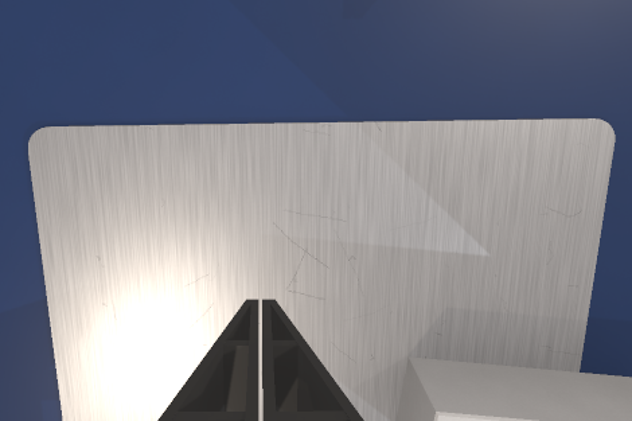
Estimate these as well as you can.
Q: On which side, left or right, of the fingers is the spot at x=461, y=393?
A: Right
Q: In the wrist camera image, what side-to-side and up-down translation aligns the tool tip with the spot at x=609, y=350?
A: Right 145 mm; down 62 mm
Q: Tell me how far into the scene the spot at x=461, y=393 sits, measured from the camera.
A: 177 mm
Q: How far must the end effector move forward until its tips are level with the spot at x=609, y=350?
A: 89 mm
Q: up or down in the cam view to aim at the spot at x=461, y=393
A: Down
